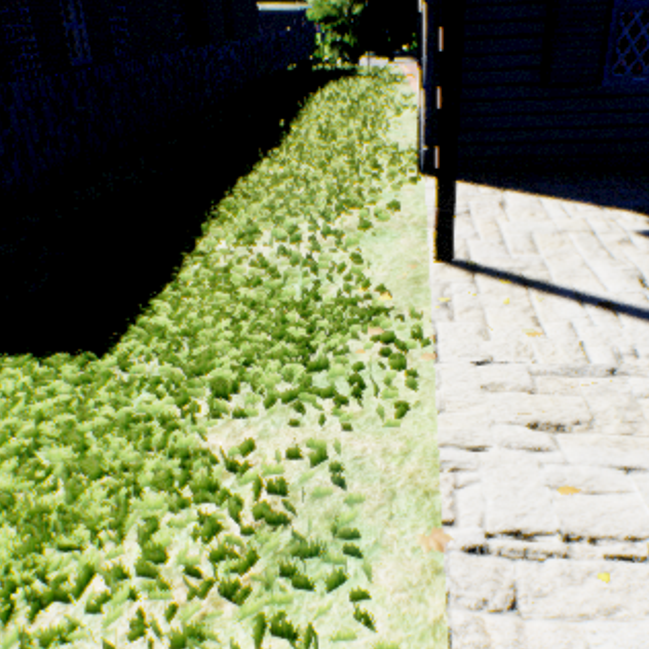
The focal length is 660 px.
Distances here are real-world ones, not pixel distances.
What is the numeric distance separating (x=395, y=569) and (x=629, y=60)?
289 inches

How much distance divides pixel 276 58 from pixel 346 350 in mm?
21157

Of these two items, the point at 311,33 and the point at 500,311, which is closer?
the point at 500,311

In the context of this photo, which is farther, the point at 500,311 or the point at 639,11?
the point at 639,11

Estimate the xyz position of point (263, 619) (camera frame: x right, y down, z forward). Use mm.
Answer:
(-221, 1069, 2327)

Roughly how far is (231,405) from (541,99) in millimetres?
5988

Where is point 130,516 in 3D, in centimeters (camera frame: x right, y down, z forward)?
(-85, 84, 281)

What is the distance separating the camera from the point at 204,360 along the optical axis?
13.4 feet

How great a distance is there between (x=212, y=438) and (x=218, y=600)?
3.59ft

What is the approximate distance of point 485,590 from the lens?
2.38 metres

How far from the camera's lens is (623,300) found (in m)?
4.65

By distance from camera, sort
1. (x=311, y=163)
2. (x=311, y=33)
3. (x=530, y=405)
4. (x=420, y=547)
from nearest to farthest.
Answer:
1. (x=420, y=547)
2. (x=530, y=405)
3. (x=311, y=163)
4. (x=311, y=33)

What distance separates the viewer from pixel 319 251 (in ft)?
18.7

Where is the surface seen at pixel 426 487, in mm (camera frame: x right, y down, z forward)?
(467, 762, 3013)

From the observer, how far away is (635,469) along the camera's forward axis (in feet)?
9.77

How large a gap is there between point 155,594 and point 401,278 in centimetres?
333

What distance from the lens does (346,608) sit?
241 cm

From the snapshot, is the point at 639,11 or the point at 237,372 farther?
the point at 639,11

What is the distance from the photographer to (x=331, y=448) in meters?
3.32

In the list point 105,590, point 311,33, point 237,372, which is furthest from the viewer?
point 311,33

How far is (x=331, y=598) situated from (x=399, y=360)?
179 centimetres

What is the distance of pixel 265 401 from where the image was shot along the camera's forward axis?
366 cm

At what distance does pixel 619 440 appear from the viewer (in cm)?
318
